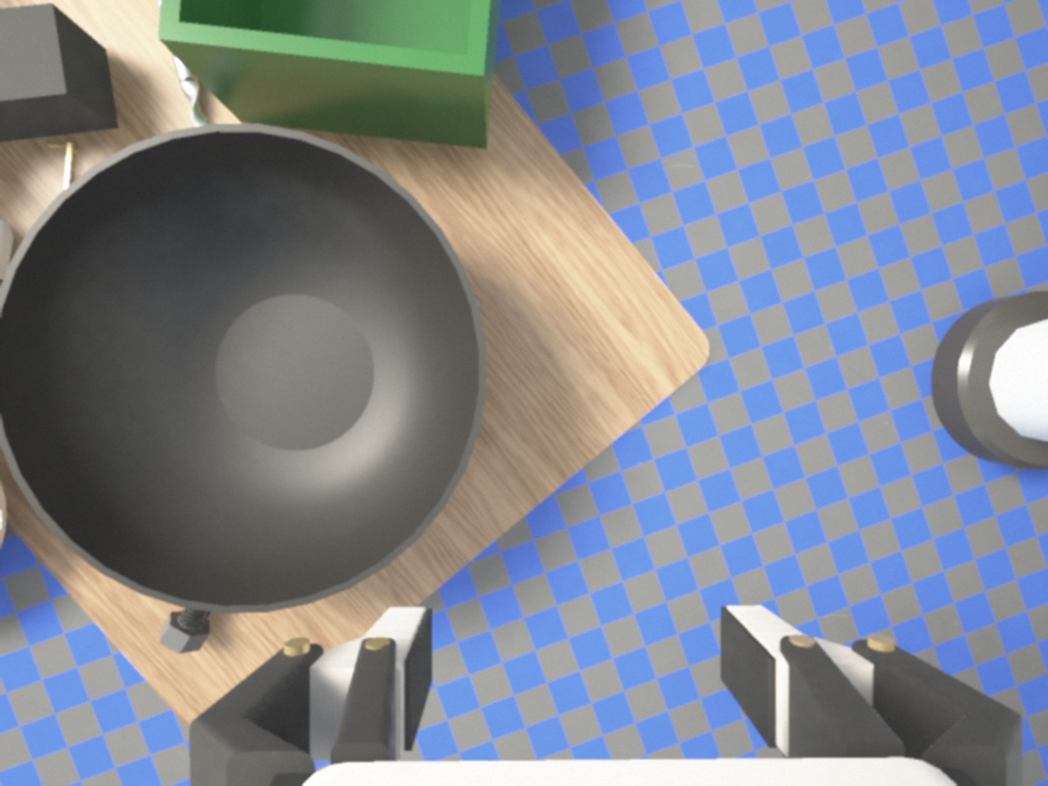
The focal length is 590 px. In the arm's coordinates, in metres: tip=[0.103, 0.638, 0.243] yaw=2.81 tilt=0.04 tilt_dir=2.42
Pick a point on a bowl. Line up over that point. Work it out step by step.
Bowl: pixel (237, 368)
Spot straight below the gripper: (533, 501)
Error right in the picture ≈ -0.146 m
Error up in the picture ≈ 0.068 m
Picture right, in the arm's axes = (cos(yaw), sin(yaw)) = (cos(2.81), sin(2.81)) = (-0.946, 0.326)
Picture up, in the arm's axes = (-sin(yaw), cos(yaw)) = (-0.326, -0.946)
Move = error right × picture right + error up × picture up = -0.146 × (-0.946, 0.326) + 0.068 × (-0.326, -0.946) = (0.116, -0.112) m
New position = tip + move = (0.103, 0.638) + (0.116, -0.112) = (0.219, 0.526) m
Length of the move = √(0.116² + (-0.112)²) = 0.161 m
Lined up to begin with (within 0.02 m)? 0.161 ≥ 0.02, so no
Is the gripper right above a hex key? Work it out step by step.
Hex key: pixel (70, 157)
Spot straight below the gripper: (533, 501)
Error right in the picture ≈ -0.226 m
Error up in the picture ≈ 0.171 m
Picture right, in the arm's axes = (cos(yaw), sin(yaw)) = (cos(2.81), sin(2.81)) = (-0.946, 0.326)
Picture up, in the arm's axes = (-sin(yaw), cos(yaw)) = (-0.326, -0.946)
Move = error right × picture right + error up × picture up = -0.226 × (-0.946, 0.326) + 0.171 × (-0.326, -0.946) = (0.158, -0.235) m
New position = tip + move = (0.103, 0.638) + (0.158, -0.235) = (0.261, 0.403) m
Length of the move = √(0.158² + (-0.235)²) = 0.283 m
Lined up (within 0.02 m)? 0.283 ≥ 0.02, so no
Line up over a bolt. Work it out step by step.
Bolt: pixel (185, 630)
Spot straight below the gripper: (533, 501)
Error right in the picture ≈ -0.167 m
Error up in the picture ≈ -0.056 m
Picture right, in the arm's axes = (cos(yaw), sin(yaw)) = (cos(2.81), sin(2.81)) = (-0.946, 0.326)
Picture up, in the arm's axes = (-sin(yaw), cos(yaw)) = (-0.326, -0.946)
Move = error right × picture right + error up × picture up = -0.167 × (-0.946, 0.326) + (-0.056) × (-0.326, -0.946) = (0.176, -0.001) m
New position = tip + move = (0.103, 0.638) + (0.176, -0.001) = (0.279, 0.637) m
Length of the move = √(0.176² + (-0.001)²) = 0.176 m
Lined up to begin with (within 0.02 m)? 0.176 ≥ 0.02, so no
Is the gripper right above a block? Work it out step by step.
Block: pixel (51, 76)
Spot straight below the gripper: (533, 501)
Error right in the picture ≈ -0.211 m
Error up in the picture ≈ 0.194 m
Picture right, in the arm's axes = (cos(yaw), sin(yaw)) = (cos(2.81), sin(2.81)) = (-0.946, 0.326)
Picture up, in the arm's axes = (-sin(yaw), cos(yaw)) = (-0.326, -0.946)
Move = error right × picture right + error up × picture up = -0.211 × (-0.946, 0.326) + 0.194 × (-0.326, -0.946) = (0.136, -0.252) m
New position = tip + move = (0.103, 0.638) + (0.136, -0.252) = (0.239, 0.386) m
Length of the move = √(0.136² + (-0.252)²) = 0.286 m
Lined up (within 0.02 m)? 0.286 ≥ 0.02, so no
